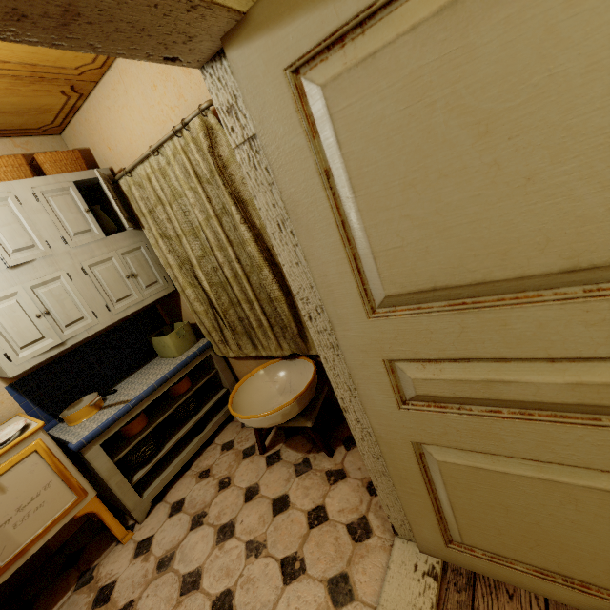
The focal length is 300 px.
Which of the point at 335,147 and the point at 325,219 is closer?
the point at 335,147

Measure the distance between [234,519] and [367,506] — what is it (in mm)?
887

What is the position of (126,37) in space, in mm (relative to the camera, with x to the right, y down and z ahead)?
(-372, -556, 634)

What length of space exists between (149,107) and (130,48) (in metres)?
1.72

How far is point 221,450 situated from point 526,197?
2791 millimetres

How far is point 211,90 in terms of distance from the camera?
34.6 inches

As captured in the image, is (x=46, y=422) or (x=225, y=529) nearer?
(x=225, y=529)

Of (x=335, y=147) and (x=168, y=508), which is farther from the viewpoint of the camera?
(x=168, y=508)

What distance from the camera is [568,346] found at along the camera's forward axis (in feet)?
2.34

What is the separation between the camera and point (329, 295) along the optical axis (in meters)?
0.98

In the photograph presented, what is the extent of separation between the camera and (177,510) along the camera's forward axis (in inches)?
88.3

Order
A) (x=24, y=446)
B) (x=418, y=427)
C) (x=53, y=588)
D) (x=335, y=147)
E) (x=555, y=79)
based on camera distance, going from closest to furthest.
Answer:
(x=555, y=79)
(x=335, y=147)
(x=418, y=427)
(x=24, y=446)
(x=53, y=588)

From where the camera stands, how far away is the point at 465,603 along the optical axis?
1244 millimetres

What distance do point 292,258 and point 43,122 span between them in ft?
8.95

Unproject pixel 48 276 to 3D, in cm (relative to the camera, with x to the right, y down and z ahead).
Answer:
(-176, -19, 209)

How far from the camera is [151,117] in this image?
209 cm

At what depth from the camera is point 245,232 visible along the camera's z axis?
1.95m

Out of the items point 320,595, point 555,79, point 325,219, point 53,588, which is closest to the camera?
point 555,79

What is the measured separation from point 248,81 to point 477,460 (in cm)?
133

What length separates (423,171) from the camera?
0.69 m

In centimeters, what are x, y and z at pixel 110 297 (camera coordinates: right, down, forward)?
(-154, -6, 240)

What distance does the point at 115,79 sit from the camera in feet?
6.84

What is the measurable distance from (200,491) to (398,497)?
1.68m
